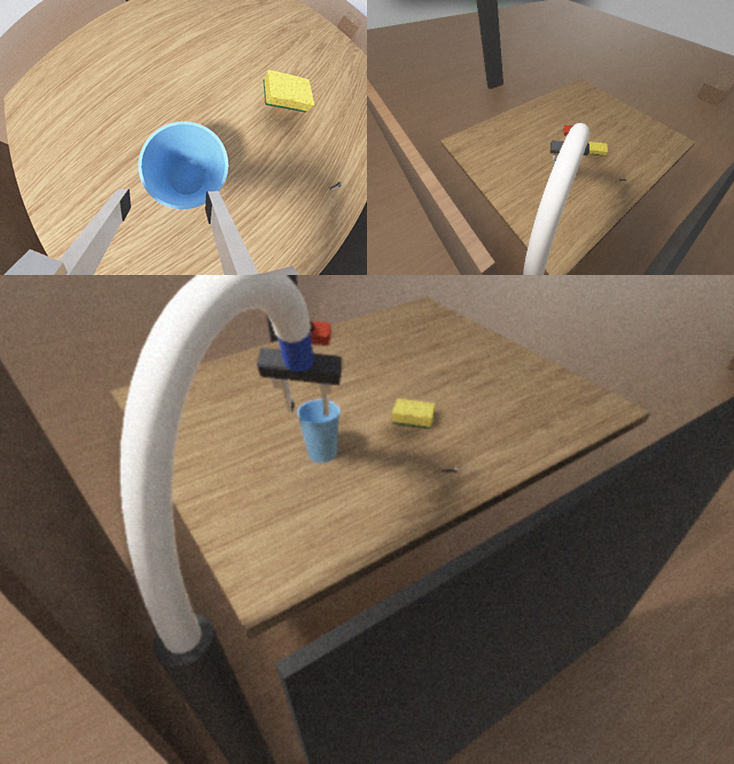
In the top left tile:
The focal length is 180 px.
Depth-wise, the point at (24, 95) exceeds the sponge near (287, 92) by 3.4in.
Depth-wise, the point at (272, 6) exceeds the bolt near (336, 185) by 7.3in.
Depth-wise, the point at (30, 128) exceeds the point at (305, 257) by 4.4in.
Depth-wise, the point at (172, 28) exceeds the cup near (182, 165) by 4.5in.
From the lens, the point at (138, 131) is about 12.1in away.
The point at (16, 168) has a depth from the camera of 11.6in.
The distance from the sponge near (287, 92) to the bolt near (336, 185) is 7.9in.
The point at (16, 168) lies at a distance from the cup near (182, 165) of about 15.6in.
